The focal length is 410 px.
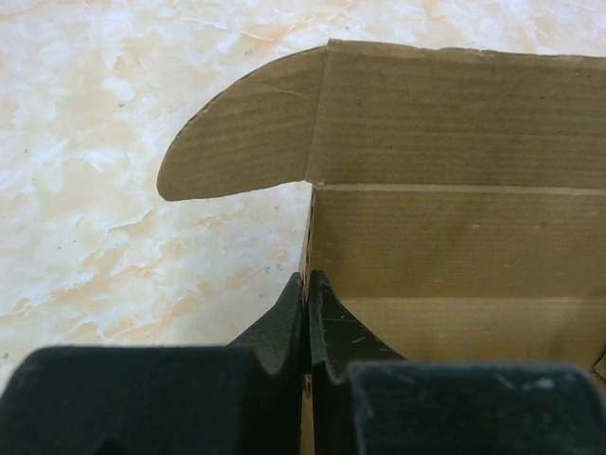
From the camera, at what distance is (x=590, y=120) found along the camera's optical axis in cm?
8.9

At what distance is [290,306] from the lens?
0.11m

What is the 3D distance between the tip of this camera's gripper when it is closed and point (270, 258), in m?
0.09

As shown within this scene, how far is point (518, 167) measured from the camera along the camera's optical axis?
107 mm

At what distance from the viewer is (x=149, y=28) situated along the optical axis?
31.0 cm

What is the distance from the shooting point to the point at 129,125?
0.884 feet

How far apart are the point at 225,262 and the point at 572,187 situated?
0.568 feet

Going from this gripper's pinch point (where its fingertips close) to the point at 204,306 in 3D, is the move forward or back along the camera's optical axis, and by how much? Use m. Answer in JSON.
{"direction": "forward", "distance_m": 0.074}

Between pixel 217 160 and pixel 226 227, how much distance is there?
15.4cm

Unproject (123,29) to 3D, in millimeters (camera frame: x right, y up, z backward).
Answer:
(-135, 148, -307)

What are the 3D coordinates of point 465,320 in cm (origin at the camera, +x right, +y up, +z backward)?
(8.3, -4.8, -20.7)

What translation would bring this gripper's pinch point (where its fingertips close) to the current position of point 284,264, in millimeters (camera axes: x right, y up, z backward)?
(-13, -2, -89)

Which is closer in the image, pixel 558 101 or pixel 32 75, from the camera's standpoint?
pixel 558 101

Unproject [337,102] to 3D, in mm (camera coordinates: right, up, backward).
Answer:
(7, 26, -85)

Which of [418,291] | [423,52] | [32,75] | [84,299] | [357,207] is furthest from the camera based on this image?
[32,75]

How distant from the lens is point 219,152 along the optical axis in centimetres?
9.1

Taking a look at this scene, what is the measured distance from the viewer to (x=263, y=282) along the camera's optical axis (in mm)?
232

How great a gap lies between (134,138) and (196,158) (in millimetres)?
198

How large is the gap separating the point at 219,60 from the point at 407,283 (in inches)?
8.67

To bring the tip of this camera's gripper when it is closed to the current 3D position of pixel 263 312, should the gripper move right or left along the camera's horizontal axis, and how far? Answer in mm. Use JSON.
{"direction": "left", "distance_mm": 24}

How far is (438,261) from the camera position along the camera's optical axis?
0.533 ft

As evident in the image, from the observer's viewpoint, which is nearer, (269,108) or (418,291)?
(269,108)

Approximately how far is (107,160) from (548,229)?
242 mm

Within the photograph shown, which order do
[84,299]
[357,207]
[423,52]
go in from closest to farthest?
[423,52] < [357,207] < [84,299]

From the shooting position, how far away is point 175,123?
27.4cm

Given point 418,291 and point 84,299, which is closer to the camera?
point 418,291

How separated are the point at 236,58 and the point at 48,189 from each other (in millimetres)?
158
